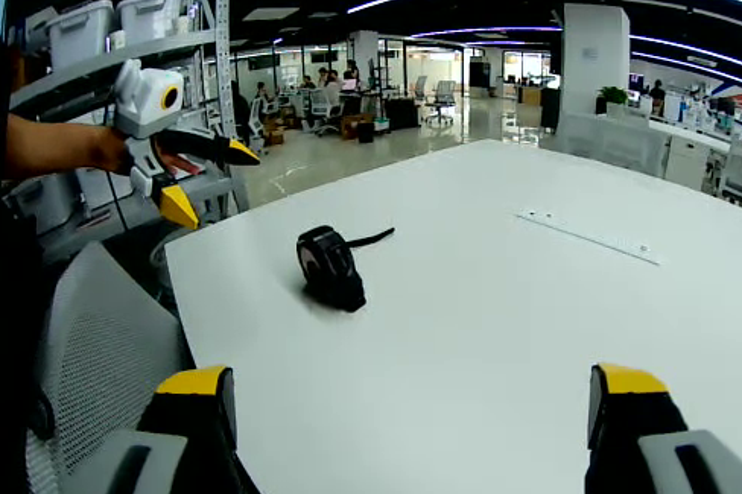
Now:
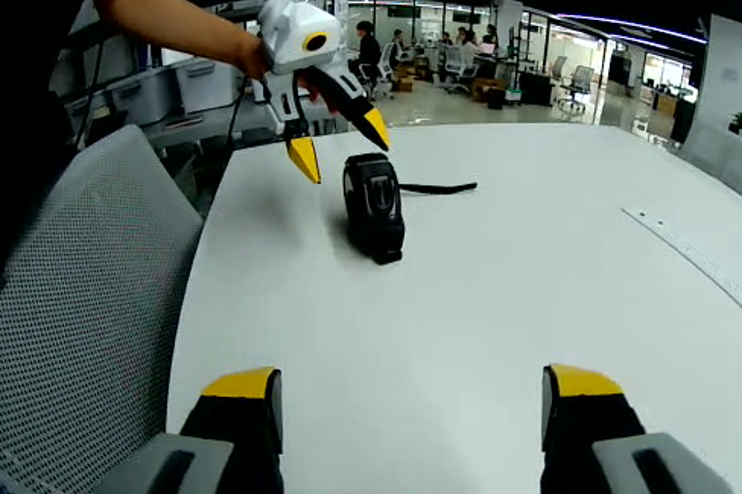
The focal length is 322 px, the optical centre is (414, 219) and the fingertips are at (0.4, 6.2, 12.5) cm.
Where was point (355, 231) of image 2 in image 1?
[321, 292]
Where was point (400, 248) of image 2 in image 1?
[364, 295]
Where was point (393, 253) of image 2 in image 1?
[359, 301]
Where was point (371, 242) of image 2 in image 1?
[340, 297]
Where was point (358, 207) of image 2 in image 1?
[322, 272]
